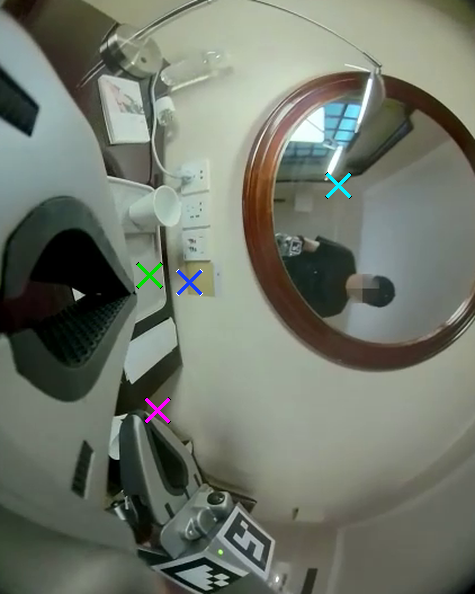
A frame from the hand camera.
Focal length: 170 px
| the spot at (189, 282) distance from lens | 502 millimeters |
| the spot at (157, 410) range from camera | 835 millimeters |
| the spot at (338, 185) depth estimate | 312 millimeters |
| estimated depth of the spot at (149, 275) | 402 millimeters |
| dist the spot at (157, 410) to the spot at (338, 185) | 1269 millimeters |
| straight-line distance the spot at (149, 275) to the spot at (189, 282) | 130 millimeters |
